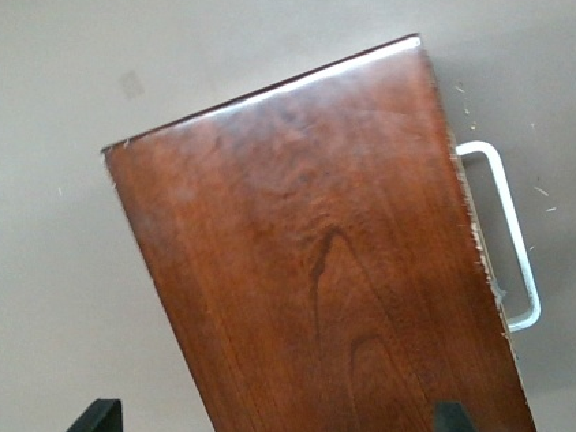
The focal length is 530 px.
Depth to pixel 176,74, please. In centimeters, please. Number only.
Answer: 61.0
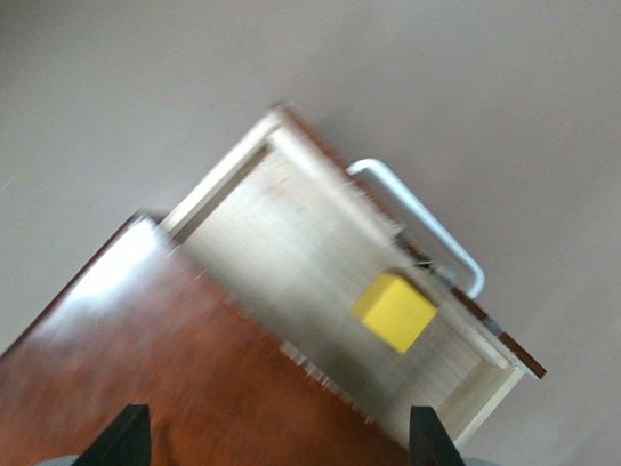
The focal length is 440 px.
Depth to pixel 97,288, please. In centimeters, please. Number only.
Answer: 30.4
